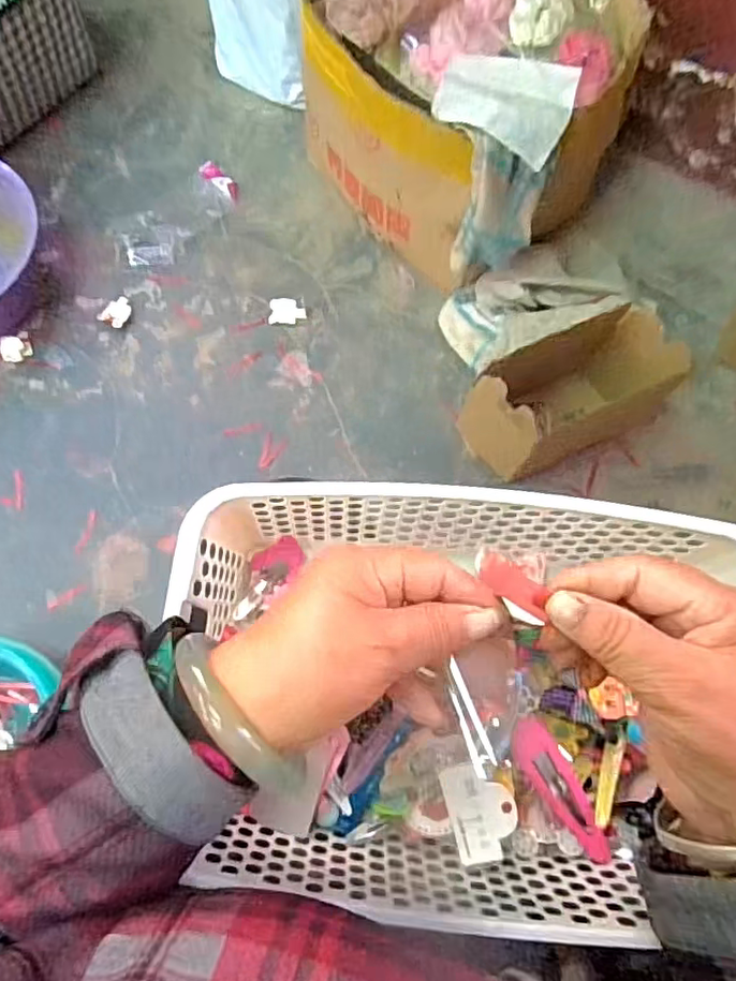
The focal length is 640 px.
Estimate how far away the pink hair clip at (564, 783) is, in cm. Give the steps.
Endpoints: (517, 723), (608, 861)
True size ≈ 9.2 cm
Size in the image = √((608 − 517)² + (861 − 723)²) = 165 px
Distance from the camera = focal length × true size / size in the image = 640 × 9.2 / 165 = 35.7 cm
